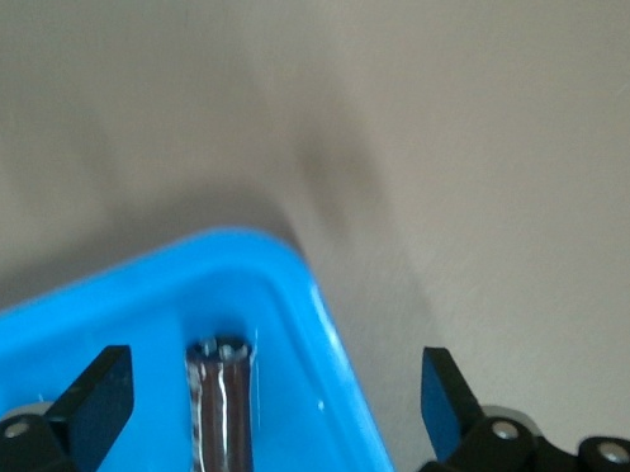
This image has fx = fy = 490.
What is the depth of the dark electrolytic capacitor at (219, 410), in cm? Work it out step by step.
True size ≈ 2.5 cm
Endpoints: (192, 410), (250, 410)
Size in the image = 250 − 192 = 58 px
Distance = focal length × true size / size in the image = 490 × 2.5 / 58 = 21.1 cm
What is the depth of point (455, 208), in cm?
22.3
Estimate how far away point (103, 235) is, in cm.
22.2
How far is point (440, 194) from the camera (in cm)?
22.2
